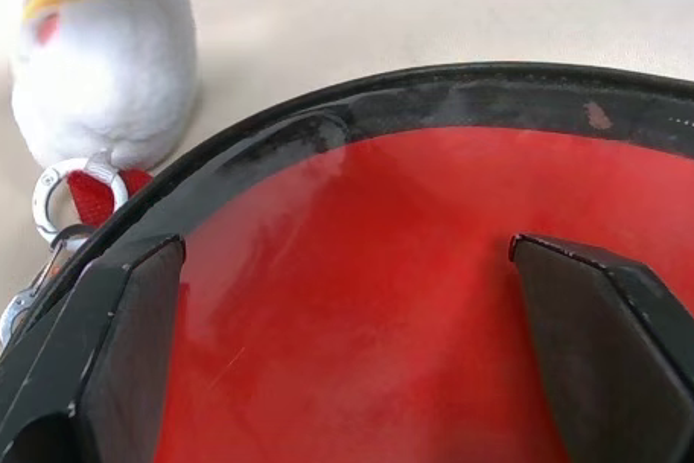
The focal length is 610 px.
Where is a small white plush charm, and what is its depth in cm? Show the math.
Pixel: (105, 41)
Opposite edges: (17, 41), (195, 41)
Span in the image = 195 − 17 = 178 px
Physical span ≈ 4.1 cm
Depth = focal length × physical span ÷ span in the image = 610 × 4.1 ÷ 178 = 14.1 cm
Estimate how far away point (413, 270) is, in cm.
11.4
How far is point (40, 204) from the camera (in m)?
0.142
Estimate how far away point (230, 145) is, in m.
0.135
